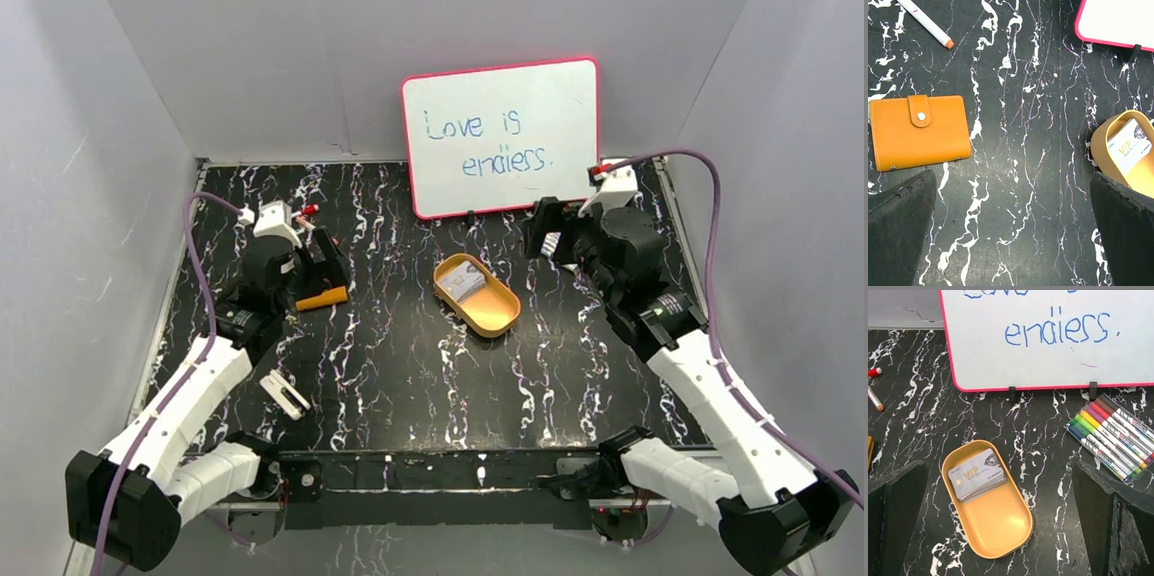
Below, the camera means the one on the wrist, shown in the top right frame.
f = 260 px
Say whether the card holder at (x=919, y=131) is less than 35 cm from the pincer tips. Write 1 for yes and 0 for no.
1
